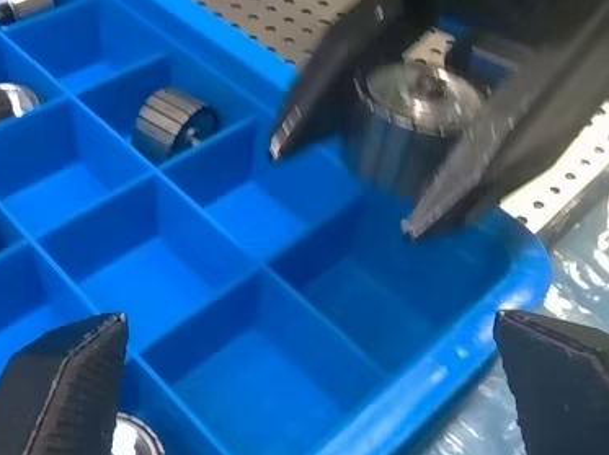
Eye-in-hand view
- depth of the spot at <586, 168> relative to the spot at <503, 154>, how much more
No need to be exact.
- Around 18 centimeters
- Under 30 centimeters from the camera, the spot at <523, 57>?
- Yes
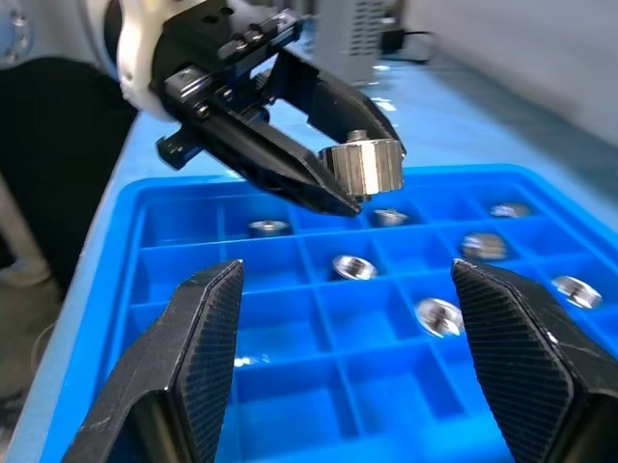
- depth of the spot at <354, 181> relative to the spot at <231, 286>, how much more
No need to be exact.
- Around 5 centimeters
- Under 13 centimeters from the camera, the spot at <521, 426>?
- Yes
